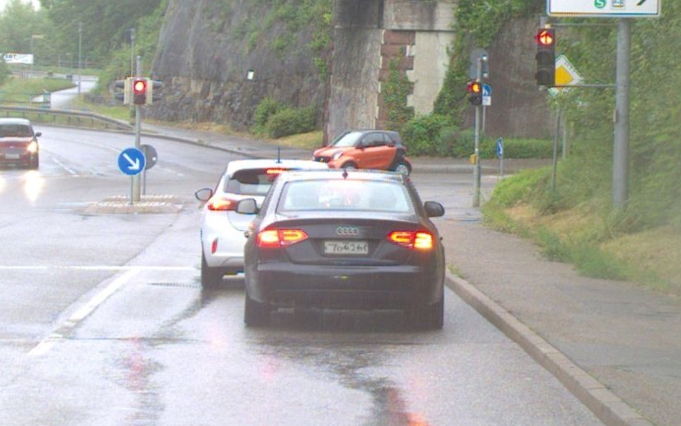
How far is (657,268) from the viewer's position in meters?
33.6

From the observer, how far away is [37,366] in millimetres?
20546

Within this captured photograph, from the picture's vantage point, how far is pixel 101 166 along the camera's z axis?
60133 mm

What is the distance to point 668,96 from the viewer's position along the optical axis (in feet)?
143

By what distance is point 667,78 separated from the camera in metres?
44.0

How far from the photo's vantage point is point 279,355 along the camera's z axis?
21871 mm

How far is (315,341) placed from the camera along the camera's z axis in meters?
24.6
